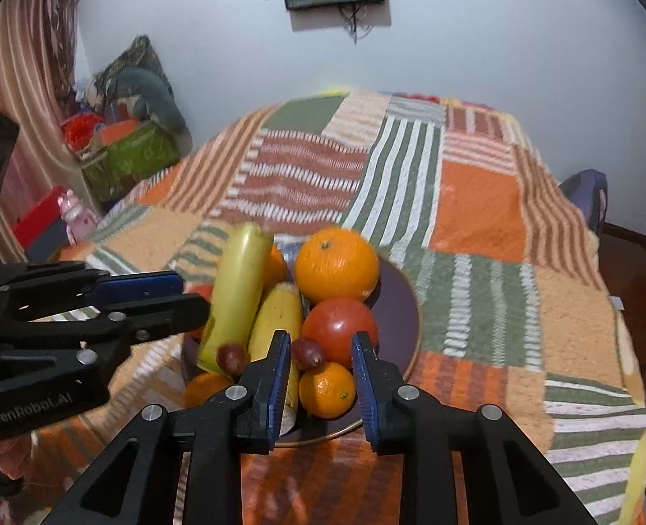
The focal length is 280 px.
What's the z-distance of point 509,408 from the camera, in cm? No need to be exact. approx. 14 centimeters
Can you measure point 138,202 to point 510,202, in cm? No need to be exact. approx. 58 centimeters
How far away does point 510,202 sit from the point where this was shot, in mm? approx. 285 millimeters
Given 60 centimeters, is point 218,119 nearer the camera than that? no
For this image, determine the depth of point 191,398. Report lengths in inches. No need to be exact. approx. 6 inches
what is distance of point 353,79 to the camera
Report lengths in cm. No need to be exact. approx. 100 centimeters
